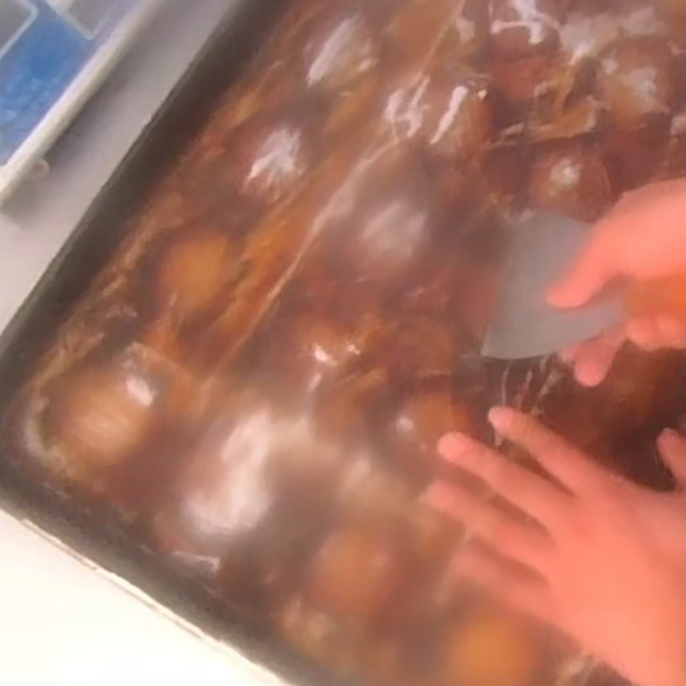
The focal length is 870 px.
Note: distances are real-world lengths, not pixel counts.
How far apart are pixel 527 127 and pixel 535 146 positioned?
0.57 inches

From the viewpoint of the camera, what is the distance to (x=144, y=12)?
0.573 m

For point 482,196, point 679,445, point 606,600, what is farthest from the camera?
point 482,196

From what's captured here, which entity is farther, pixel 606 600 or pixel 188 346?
pixel 188 346

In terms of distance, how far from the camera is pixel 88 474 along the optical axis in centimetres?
54.3

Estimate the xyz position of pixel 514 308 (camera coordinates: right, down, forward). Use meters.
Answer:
(0.109, -0.023, 0.551)

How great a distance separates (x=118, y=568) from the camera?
0.497m

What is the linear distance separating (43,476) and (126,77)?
26.8 centimetres

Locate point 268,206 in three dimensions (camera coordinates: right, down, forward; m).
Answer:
(-0.049, -0.091, 0.574)

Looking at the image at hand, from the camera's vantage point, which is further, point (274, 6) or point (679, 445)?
point (274, 6)

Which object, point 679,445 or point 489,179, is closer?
point 679,445

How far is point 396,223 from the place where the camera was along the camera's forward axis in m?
0.574

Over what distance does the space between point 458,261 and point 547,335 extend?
0.082 m

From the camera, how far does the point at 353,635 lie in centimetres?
53.7

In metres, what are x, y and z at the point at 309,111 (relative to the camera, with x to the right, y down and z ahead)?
(-0.022, -0.159, 0.584)

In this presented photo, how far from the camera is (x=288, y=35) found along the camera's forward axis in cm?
59.6

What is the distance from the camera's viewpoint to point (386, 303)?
1.858 feet

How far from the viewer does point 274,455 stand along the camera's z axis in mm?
547

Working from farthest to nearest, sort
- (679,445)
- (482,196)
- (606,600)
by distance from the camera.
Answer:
(482,196), (679,445), (606,600)

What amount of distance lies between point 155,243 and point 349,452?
0.600 ft

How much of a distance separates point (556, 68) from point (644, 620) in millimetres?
357

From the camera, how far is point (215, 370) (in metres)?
0.553

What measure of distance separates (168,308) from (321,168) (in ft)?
0.446
